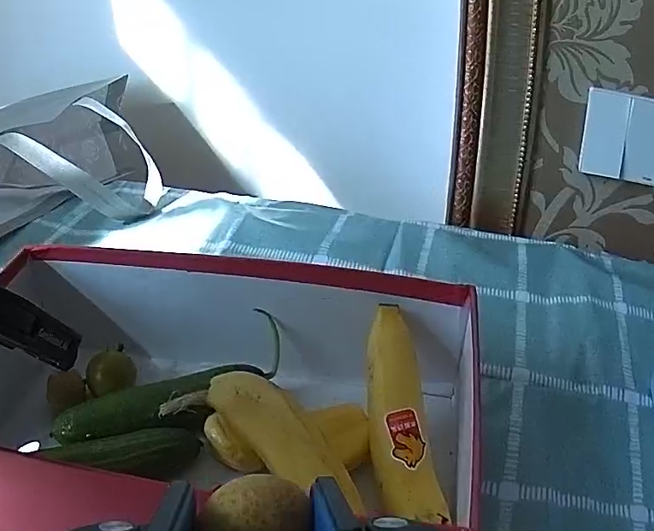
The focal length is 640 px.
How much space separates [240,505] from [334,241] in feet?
1.558

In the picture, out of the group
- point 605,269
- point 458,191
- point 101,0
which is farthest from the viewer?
point 101,0

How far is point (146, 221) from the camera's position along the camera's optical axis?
0.628 meters

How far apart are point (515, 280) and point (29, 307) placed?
41.4 centimetres

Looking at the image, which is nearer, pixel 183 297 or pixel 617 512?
pixel 617 512

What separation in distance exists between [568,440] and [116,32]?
71.1cm

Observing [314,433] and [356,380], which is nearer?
[314,433]

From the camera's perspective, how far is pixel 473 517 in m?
0.236

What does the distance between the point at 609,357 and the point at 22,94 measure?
2.746 ft

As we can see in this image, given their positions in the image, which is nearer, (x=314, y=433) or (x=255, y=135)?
(x=314, y=433)

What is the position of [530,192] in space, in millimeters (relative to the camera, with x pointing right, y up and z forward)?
(216, 80, 653)

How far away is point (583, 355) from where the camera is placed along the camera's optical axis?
46.2cm

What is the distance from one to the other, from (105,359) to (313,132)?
457 mm

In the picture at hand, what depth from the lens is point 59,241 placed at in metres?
0.596

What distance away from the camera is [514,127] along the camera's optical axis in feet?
2.021

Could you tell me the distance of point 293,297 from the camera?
15.98 inches

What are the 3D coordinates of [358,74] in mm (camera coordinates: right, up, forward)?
(40, 223, 724)

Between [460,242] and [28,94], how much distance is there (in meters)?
0.654

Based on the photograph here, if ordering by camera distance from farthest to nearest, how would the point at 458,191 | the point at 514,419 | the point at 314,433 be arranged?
the point at 458,191 > the point at 514,419 > the point at 314,433

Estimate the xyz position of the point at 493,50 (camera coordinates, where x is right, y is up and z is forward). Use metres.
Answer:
(0.162, 0.208, 0.577)

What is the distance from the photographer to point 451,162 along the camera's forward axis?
2.127ft

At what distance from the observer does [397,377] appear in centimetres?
35.9

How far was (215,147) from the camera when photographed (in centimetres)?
83.0
